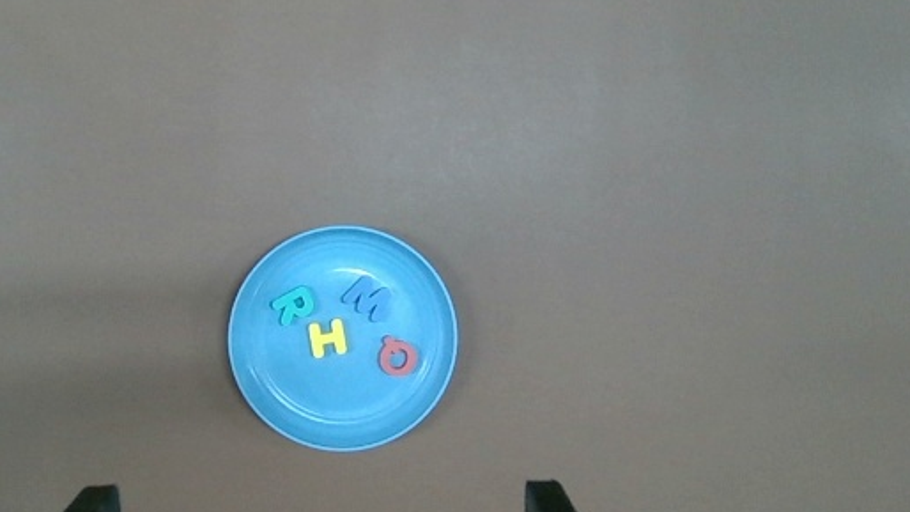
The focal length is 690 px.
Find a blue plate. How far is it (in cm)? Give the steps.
Location: (333, 408)
Edge pixels: (227, 338), (457, 338)
Size in pixels = 457 - 227 = 230 px
Actual size: about 20.1 cm
Distance from the camera = focal length * actual size / size in pixels = 690 * 20.1 / 230 = 60.3 cm
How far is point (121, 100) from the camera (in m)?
0.597
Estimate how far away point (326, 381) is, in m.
0.616
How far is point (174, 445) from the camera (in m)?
0.618
